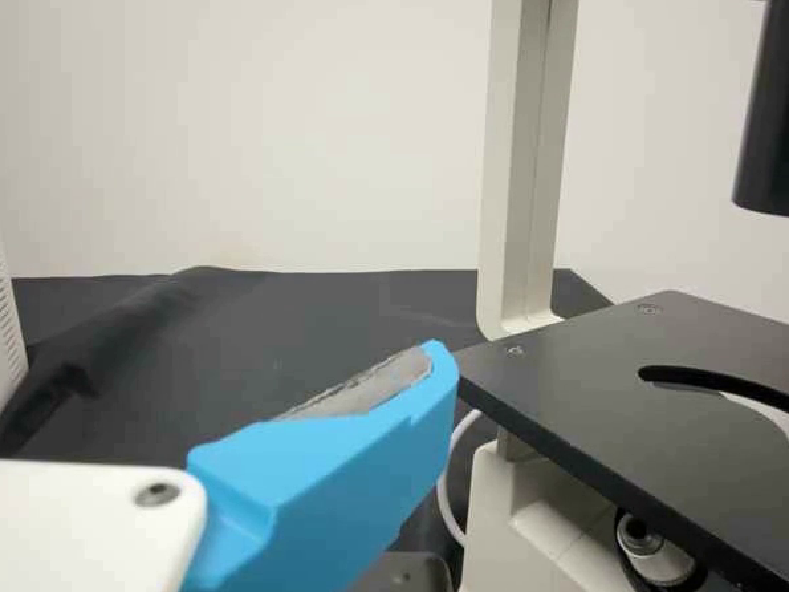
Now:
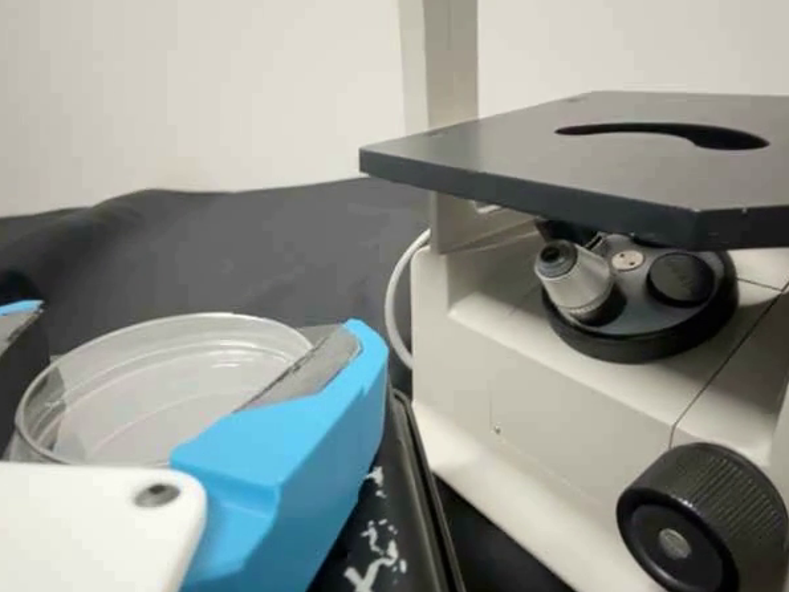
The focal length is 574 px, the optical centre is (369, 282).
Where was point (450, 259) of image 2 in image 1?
[517, 468]
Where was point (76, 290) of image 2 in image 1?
[125, 386]
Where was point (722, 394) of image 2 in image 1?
out of view
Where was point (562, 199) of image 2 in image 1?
[663, 516]
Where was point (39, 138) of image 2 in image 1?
[104, 211]
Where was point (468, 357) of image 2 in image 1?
[529, 572]
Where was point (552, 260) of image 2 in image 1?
[637, 537]
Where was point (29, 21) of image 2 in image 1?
[111, 107]
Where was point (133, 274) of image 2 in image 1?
[181, 372]
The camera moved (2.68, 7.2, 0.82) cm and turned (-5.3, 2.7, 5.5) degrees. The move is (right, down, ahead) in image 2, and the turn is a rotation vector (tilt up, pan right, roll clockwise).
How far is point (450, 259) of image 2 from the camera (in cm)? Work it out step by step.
Match in image 1: (517, 468)
Lens distortion: small
With the camera's turn undone = (517, 468) rotated by (5.3, -2.7, -5.5) degrees = (499, 396)
Parallax in y = 396 - 259 = 137 px
Pixels from centre = 396 - 282 = 114 px
Depth = (focal length * move down - pixels from centre * move ahead) / parallax = (574 * 7.2 - 114 * 0.82) / 137 = (4132.8 - 93.48) / 137 = 4039.32 / 137 = 29.5 cm
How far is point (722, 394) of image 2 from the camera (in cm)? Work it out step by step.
Match in image 1: out of view, so can't triangulate
Depth by eye ~ 21.4 cm
